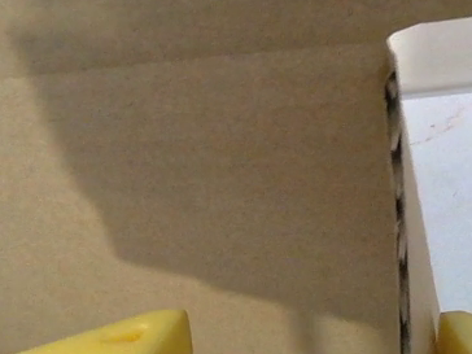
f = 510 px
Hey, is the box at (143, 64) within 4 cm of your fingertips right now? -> no
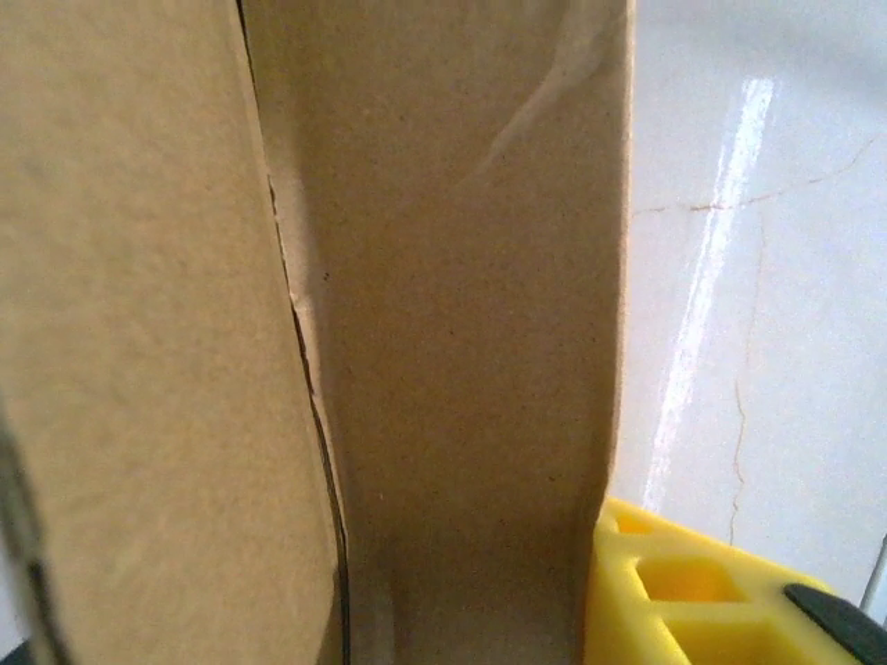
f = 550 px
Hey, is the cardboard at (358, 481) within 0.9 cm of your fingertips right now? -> no
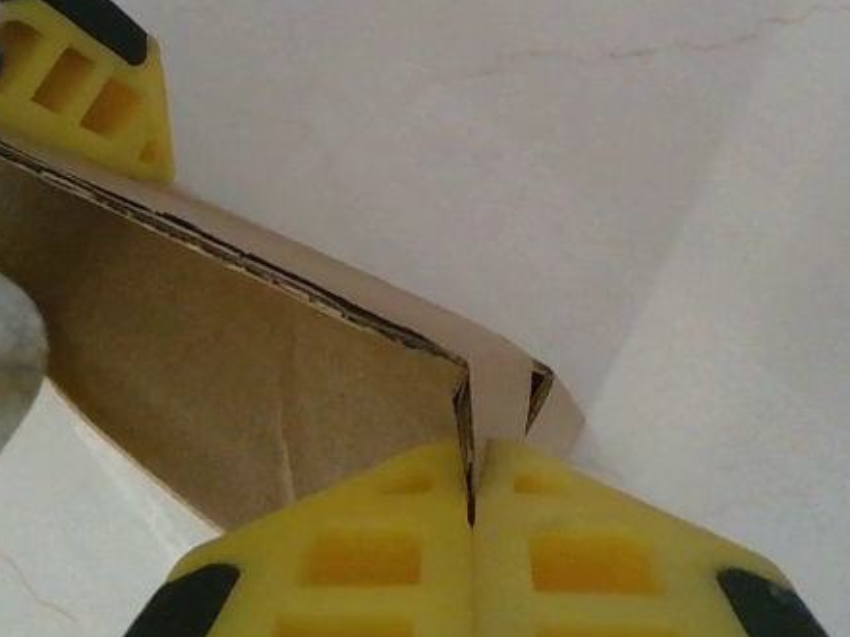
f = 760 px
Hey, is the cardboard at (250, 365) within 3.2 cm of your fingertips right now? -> no
